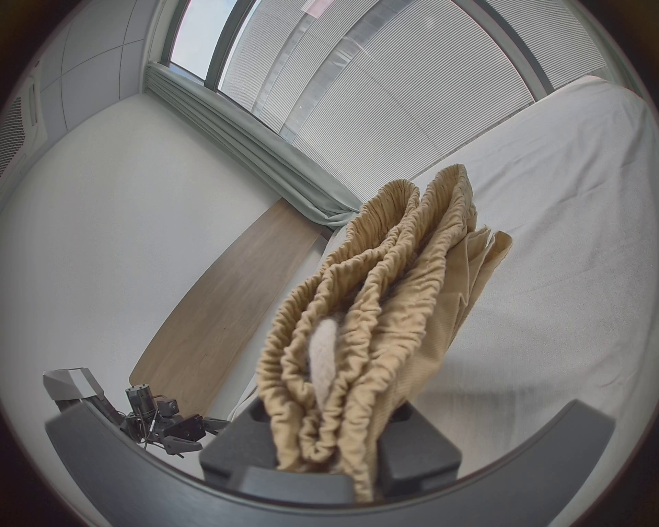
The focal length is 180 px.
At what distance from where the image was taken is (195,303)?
738 mm

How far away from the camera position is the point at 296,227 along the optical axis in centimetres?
121.8

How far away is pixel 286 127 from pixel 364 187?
0.69 metres

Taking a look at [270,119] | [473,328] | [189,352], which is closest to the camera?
[473,328]

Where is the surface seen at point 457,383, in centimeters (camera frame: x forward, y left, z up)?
(18.7, -18.1, -16.9)

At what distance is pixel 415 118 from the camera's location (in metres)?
0.72

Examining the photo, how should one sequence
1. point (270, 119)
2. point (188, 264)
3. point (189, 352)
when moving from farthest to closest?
1. point (270, 119)
2. point (188, 264)
3. point (189, 352)

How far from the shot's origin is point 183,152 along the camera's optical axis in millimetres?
931

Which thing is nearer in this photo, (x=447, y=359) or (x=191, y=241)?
(x=447, y=359)

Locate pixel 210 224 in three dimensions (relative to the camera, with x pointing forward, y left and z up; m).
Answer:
(0.936, 0.715, 0.232)

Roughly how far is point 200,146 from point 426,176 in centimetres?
155.7

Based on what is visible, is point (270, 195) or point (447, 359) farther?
point (270, 195)

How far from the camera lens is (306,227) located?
126.6 cm

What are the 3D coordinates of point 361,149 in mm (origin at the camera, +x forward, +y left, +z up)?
(972, -196, 701)

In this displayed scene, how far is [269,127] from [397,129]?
892mm

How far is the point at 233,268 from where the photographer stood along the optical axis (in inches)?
35.67

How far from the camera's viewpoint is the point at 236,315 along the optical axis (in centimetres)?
82.7

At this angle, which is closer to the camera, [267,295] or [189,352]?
[189,352]

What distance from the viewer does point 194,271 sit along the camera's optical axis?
0.81m

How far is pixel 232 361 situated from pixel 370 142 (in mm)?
1400

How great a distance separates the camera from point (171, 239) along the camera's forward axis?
0.78 metres

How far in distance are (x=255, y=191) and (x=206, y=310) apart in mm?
861

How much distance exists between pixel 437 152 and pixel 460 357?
3.403 ft
